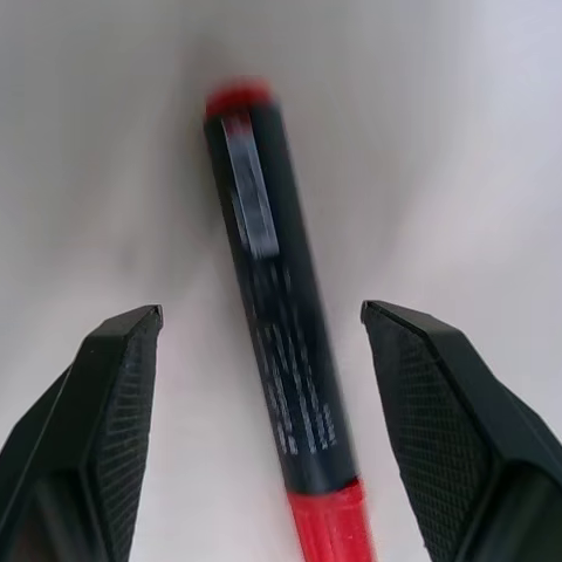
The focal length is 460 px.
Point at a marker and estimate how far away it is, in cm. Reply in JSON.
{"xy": [245, 134], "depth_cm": 9.8}
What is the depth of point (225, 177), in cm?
10.1
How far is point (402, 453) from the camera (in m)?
0.083
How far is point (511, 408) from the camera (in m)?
0.062
